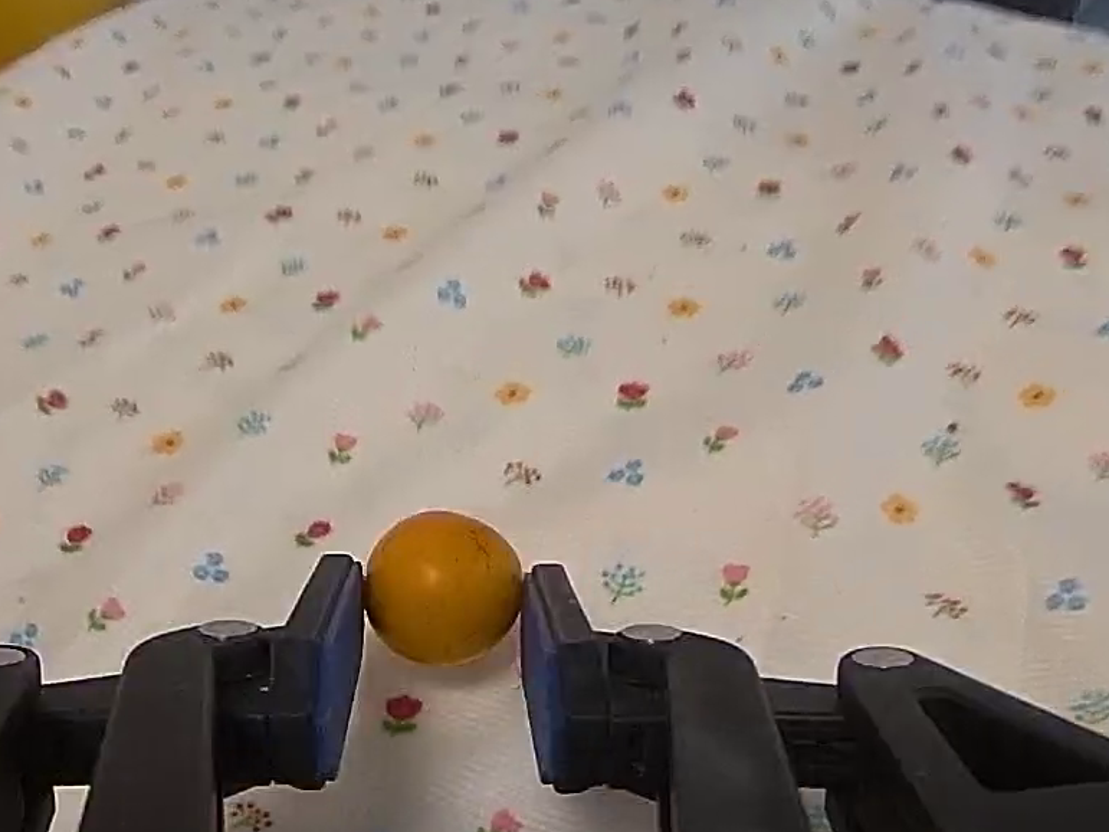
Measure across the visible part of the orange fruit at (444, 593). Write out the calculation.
True size ≈ 2.2 cm
Edge pixels: (444, 511), (444, 667)
Apparent size = 667 − 511 = 156 px
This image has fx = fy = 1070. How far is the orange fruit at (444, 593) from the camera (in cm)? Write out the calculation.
Distance from the camera = focal length × true size / apparent size = 1070 × 2.2 / 156 = 15.1 cm
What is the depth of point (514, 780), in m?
0.160
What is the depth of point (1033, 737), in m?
0.072
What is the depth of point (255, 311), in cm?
27.2
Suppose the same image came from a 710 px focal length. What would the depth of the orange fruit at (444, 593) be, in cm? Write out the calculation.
Distance from the camera = focal length × true size / apparent size = 710 × 2.2 / 156 = 10.0 cm
